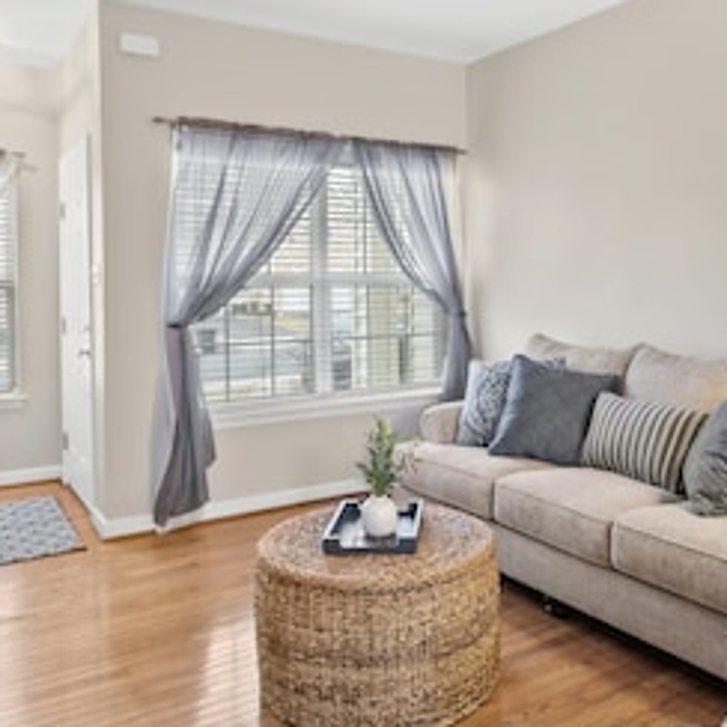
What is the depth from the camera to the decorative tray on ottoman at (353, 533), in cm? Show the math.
Opposite edges: (325, 527), (422, 527)
Actual span parallel to the image plane ≈ 31.4 cm
Apparent span = 422 - 325 = 97 px
Focal length ≈ 790 px
Distance = focal length × actual span / apparent span = 790 × 31.4 / 97 = 255.7 cm
